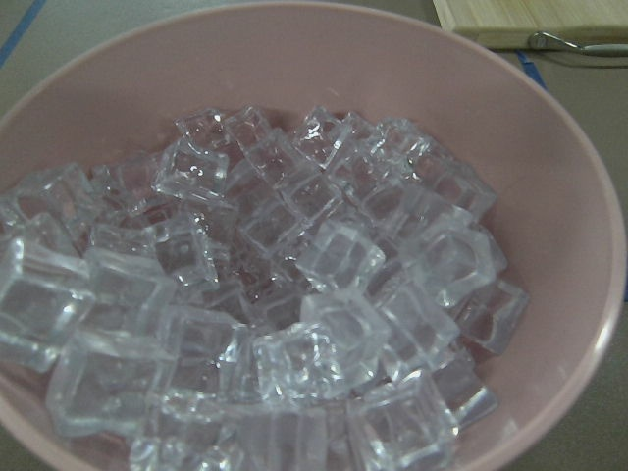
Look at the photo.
Is it point (94, 346) or point (397, 51) that's farther from the camera? Format: JSON
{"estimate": "point (397, 51)"}
Point (580, 303) is how far from the camera (cm)? Format: JSON
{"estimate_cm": 14.7}
Relative to the camera, is point (33, 438) farther off than point (114, 324)? Format: JSON
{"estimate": false}
Which is at less depth: point (11, 260) or point (288, 37)? Format: JSON
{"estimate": "point (11, 260)"}
